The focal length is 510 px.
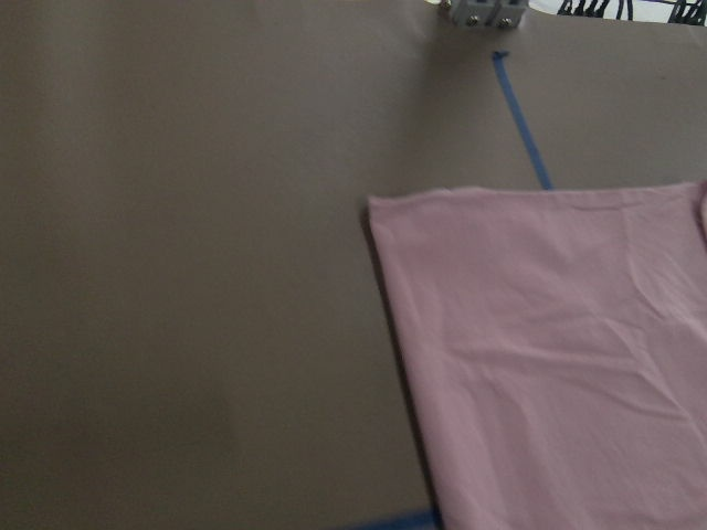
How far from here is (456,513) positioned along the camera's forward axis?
10.39 inches

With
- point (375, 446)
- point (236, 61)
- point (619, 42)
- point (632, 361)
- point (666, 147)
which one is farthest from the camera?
point (619, 42)

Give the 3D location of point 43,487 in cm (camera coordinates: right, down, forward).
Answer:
(-14.0, 9.9, 23.0)

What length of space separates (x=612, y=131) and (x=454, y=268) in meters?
0.21

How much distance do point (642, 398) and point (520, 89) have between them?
25.5cm

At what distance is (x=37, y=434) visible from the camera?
239mm

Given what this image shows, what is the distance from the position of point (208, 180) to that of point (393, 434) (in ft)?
0.62

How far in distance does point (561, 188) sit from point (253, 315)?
24.8cm

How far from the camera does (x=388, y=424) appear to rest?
0.907ft

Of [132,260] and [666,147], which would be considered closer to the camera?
[132,260]

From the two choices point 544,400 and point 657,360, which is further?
point 657,360

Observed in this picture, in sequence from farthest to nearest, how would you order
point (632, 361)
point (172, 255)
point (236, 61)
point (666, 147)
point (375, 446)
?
point (666, 147) → point (236, 61) → point (632, 361) → point (172, 255) → point (375, 446)

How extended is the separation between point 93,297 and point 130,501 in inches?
4.17

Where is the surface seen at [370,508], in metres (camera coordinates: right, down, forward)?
(0.008, 0.120, 0.256)

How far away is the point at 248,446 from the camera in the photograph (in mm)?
256

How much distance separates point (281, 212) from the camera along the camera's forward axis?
322 millimetres

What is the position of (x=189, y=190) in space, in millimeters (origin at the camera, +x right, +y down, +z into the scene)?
(-101, -48, 316)

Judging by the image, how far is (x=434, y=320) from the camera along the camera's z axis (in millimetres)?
310

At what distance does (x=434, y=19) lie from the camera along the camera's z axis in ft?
1.44

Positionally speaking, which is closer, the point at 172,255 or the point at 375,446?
the point at 375,446

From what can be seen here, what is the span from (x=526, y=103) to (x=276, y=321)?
0.28 meters

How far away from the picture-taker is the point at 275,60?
1.250 ft

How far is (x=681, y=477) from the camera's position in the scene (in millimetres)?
301
